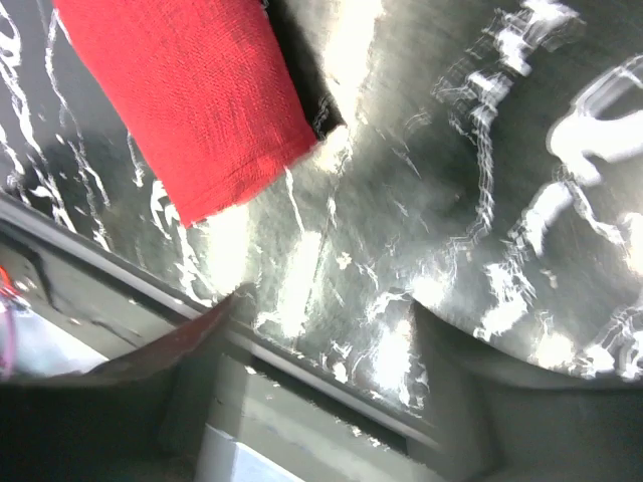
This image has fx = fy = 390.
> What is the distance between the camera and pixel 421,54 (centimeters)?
12.9 centimeters
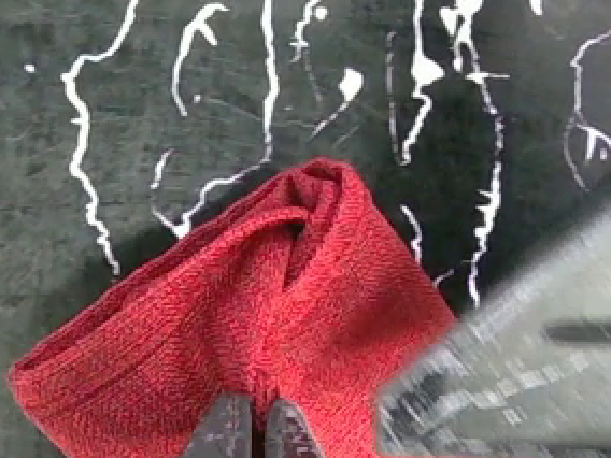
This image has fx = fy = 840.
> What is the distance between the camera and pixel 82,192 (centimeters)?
18.7 centimeters
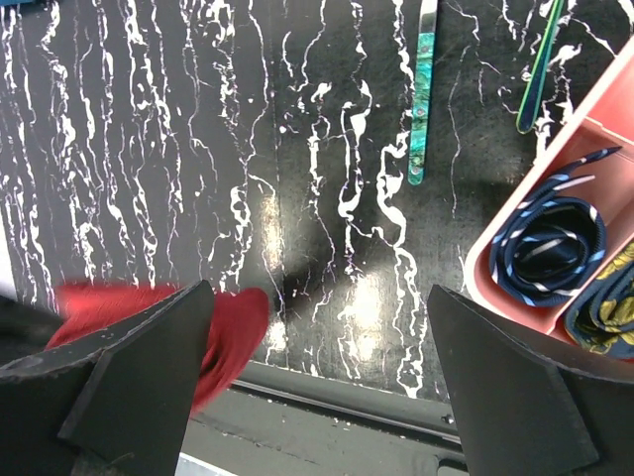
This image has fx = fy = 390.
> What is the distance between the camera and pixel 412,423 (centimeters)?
37.4 centimeters
